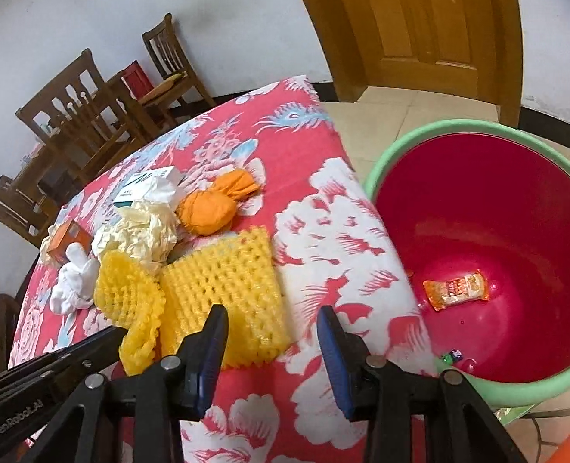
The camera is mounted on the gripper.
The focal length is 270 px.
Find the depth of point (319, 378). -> about 4.3 inches
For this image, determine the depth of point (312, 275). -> about 5.7 inches
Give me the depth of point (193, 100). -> about 75.0 inches
